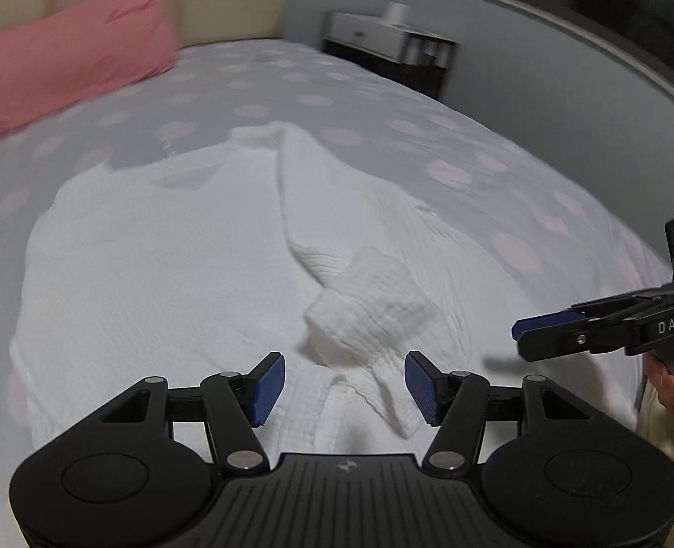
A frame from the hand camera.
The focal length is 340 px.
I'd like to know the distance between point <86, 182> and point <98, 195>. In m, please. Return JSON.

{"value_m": 0.054}

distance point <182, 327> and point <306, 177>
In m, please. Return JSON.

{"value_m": 0.265}

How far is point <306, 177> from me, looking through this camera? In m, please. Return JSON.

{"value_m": 0.455}

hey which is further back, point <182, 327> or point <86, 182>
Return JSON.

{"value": "point <86, 182>"}

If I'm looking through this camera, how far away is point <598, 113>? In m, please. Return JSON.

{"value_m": 1.004}

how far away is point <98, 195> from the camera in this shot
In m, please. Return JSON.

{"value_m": 0.382}

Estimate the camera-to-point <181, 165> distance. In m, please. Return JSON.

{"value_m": 0.444}

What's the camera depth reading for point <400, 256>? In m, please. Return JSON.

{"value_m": 0.374}

